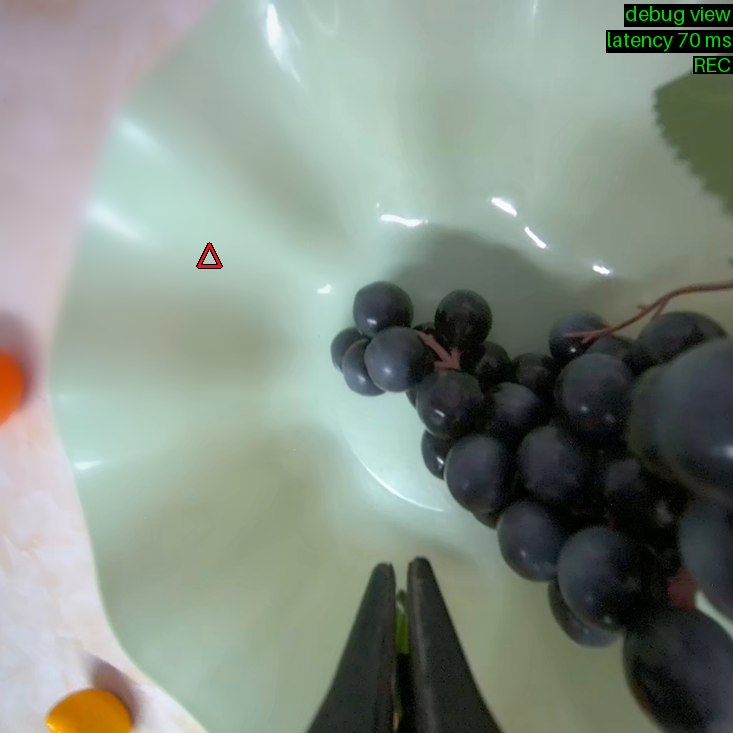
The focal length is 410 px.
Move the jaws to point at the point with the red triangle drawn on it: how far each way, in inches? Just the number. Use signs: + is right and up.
(-2.5, 2.0)

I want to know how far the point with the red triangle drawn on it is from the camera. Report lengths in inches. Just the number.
5.5

